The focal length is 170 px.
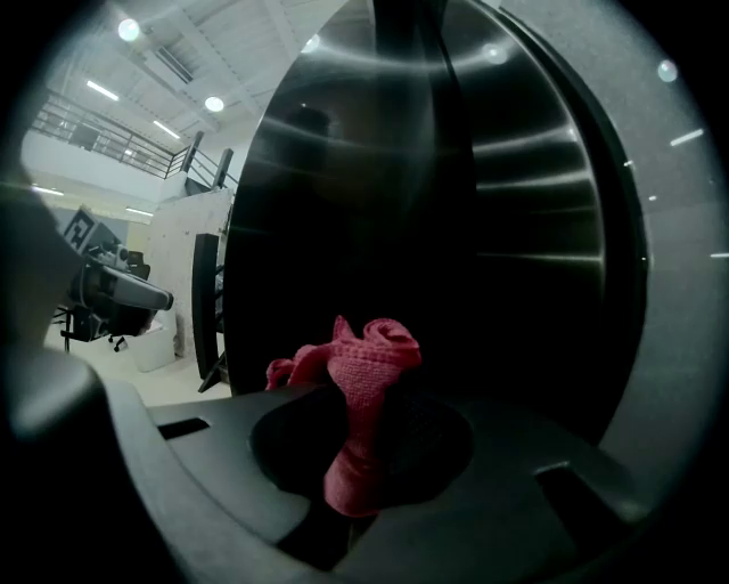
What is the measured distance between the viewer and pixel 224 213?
1287 millimetres

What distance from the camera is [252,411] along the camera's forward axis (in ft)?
0.17

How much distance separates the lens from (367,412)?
0.275ft

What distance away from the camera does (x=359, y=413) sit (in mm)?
84

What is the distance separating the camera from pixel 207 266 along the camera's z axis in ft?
3.64

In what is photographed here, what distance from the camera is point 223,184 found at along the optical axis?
7.413 feet
